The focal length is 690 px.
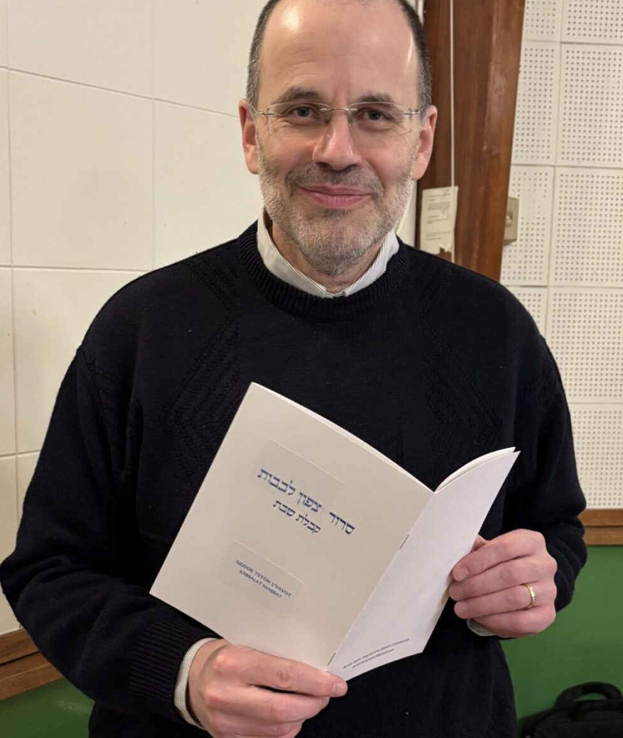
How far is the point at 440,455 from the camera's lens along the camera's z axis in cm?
98

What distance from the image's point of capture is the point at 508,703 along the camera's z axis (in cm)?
111

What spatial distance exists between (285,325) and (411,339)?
19 centimetres

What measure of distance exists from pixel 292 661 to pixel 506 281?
1552 millimetres

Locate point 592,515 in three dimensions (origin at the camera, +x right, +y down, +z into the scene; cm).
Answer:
(85, 44, 211)

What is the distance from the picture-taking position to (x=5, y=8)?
1.24 m

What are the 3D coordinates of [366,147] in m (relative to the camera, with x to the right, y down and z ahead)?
(0.08, -0.31, 0.96)

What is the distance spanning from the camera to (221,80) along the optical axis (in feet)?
5.30

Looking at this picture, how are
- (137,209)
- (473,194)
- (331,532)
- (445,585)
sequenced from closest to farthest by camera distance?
(331,532) < (445,585) < (137,209) < (473,194)

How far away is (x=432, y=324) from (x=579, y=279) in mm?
1213

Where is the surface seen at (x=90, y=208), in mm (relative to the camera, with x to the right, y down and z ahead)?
(-454, -329, 1408)

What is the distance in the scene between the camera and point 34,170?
51.8 inches

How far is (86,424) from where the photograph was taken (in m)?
0.94

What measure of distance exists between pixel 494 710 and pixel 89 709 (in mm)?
931

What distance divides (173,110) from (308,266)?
732mm

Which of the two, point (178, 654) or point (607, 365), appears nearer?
point (178, 654)

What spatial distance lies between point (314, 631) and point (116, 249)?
1.01m

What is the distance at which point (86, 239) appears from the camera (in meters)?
1.41

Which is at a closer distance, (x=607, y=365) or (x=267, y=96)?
(x=267, y=96)

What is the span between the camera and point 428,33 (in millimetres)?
2075

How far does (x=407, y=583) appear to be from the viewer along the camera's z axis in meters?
0.77

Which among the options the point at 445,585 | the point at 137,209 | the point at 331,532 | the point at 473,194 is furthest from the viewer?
the point at 473,194

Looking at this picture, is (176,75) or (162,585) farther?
(176,75)
